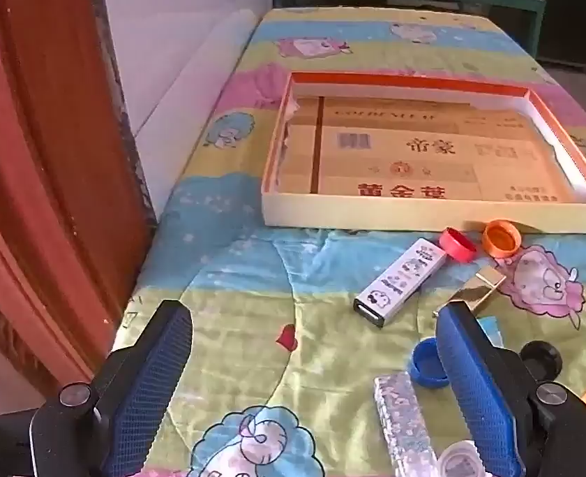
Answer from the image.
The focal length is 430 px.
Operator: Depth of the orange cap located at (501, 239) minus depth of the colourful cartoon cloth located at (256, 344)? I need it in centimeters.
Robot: ~4.8 cm.
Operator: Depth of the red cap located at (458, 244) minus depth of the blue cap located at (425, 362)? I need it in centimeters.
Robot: ~4.3 cm.
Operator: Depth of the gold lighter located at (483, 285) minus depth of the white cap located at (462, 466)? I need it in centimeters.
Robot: ~6.9 cm.
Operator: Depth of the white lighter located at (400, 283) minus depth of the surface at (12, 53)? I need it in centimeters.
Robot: ~13.2 cm.
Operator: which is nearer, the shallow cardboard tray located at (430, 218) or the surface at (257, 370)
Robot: The surface at (257, 370).
